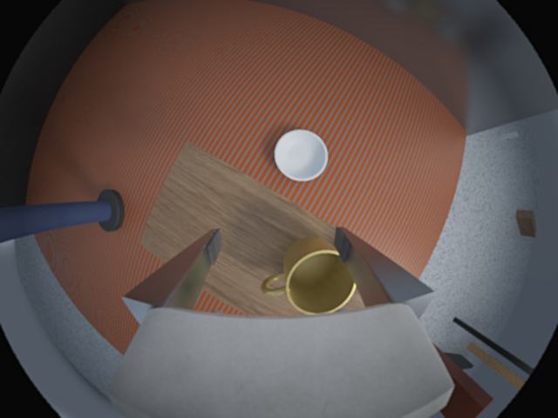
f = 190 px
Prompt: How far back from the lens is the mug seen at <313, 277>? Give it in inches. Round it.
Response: Seen from the camera, the mug seen at <313, 277> lies at a depth of 12 inches.

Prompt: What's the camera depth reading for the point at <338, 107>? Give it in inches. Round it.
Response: The picture puts the point at <338, 107> at a depth of 12 inches.

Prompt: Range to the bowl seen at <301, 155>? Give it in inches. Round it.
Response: The distance between the camera and the bowl seen at <301, 155> comes out to 11 inches.

